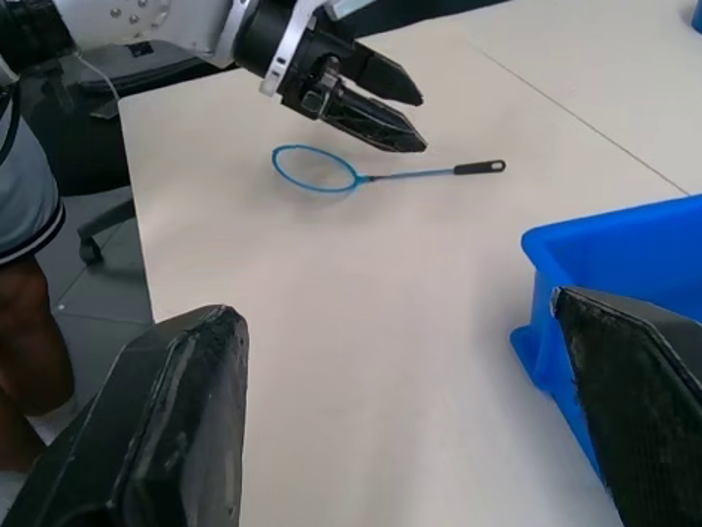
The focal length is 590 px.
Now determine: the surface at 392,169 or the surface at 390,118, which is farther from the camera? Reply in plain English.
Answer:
The surface at 392,169, it's more distant.
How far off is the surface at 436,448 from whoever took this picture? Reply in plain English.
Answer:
Depth: 30.7 centimetres.
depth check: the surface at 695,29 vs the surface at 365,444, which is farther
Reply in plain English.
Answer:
That would be the surface at 695,29.
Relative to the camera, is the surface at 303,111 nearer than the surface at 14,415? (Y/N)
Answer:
Y.
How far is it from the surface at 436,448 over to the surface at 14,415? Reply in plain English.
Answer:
Roughly 77.5 centimetres.
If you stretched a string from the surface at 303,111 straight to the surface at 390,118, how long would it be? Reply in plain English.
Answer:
Just about 5.9 centimetres.
